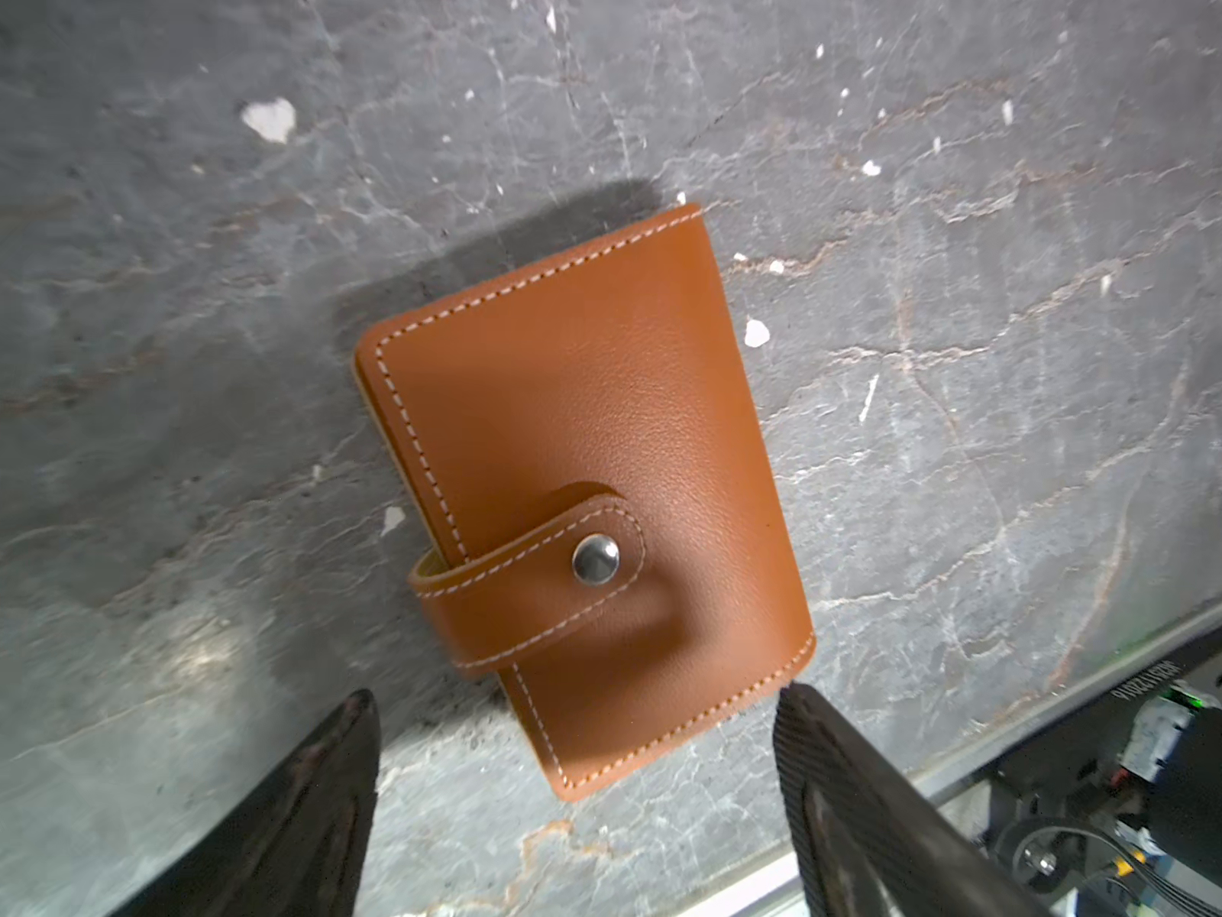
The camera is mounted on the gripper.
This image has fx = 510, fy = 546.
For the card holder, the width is 3.1 in.
